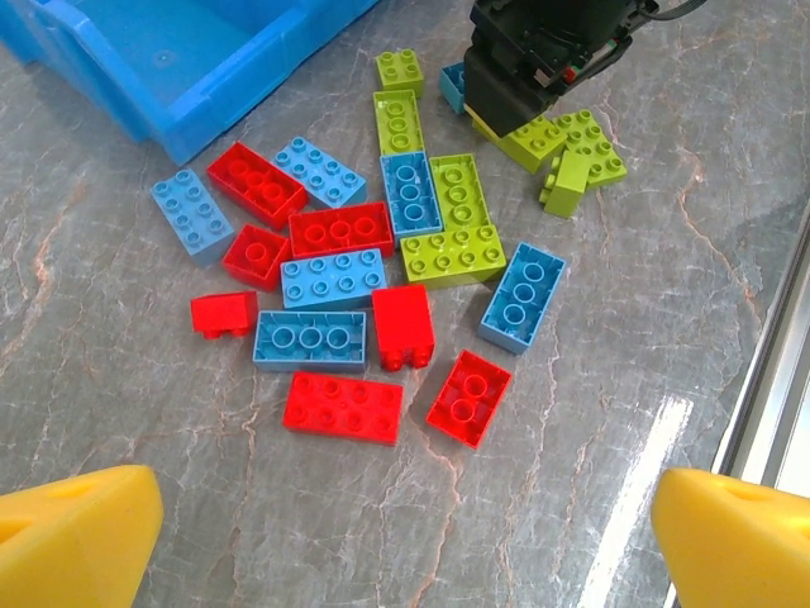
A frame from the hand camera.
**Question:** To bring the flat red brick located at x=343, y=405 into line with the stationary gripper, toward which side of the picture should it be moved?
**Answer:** Right

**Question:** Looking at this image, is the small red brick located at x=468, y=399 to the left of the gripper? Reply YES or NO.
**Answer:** NO

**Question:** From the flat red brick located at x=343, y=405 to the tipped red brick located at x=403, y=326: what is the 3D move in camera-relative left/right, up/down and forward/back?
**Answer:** 3.3 cm to the right, 4.4 cm up, 0.8 cm forward

